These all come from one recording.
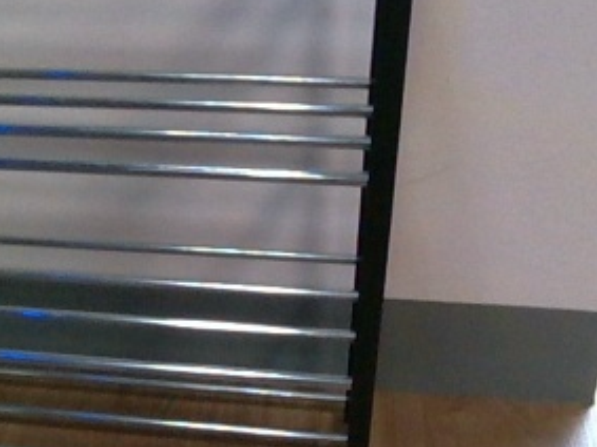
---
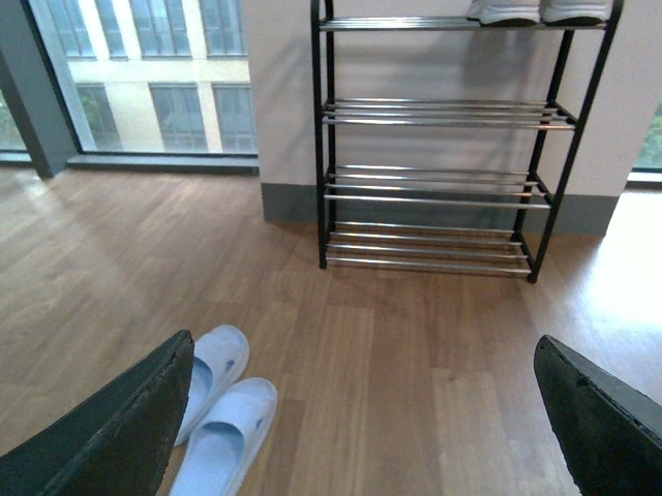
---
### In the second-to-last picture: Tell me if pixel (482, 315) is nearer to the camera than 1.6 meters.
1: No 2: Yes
2

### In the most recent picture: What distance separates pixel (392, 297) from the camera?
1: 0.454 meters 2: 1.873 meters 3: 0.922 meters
3

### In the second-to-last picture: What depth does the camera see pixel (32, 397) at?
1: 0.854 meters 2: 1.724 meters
1

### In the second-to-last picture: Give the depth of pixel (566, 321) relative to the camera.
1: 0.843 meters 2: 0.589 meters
1

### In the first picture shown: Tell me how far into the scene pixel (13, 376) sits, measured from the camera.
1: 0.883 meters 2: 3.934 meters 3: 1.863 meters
1

